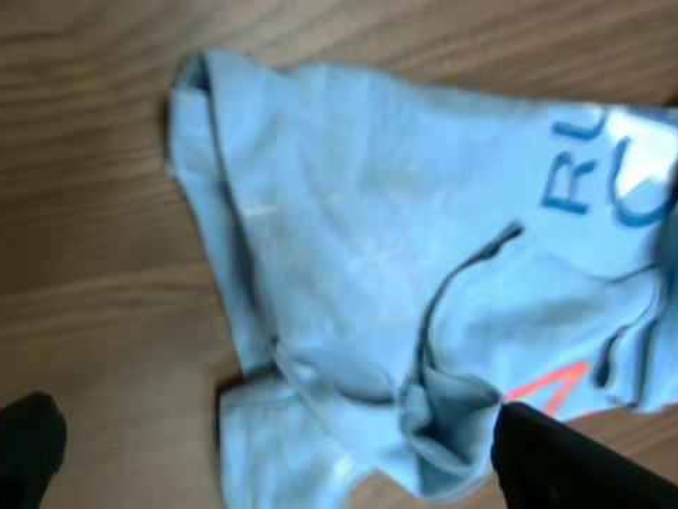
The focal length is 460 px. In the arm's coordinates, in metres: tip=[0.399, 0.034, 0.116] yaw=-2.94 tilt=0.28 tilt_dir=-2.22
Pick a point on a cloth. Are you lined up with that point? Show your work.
Cloth: pixel (444, 235)
Where the gripper would land: (222, 262)
Offset right in the image ≈ 0.098 m
Offset up in the image ≈ 0.013 m
Image right, in the arm's axes = (cos(yaw), sin(yaw)) = (cos(-2.94), sin(-2.94)) = (-0.980, -0.200)
Image up, in the arm's axes = (-sin(yaw), cos(yaw)) = (0.200, -0.980)
Move = offset right × image right + offset up × image up = 0.098 × (-0.980, -0.200) + 0.013 × (0.200, -0.980) = (-0.093, -0.032) m
New position = tip + move = (0.399, 0.034) + (-0.093, -0.032) = (0.306, 0.002) m
Length of the move = √((-0.093)² + (-0.032)²) = 0.098 m
Lined up (within 0.02 m)? 0.098 ≥ 0.02, so no
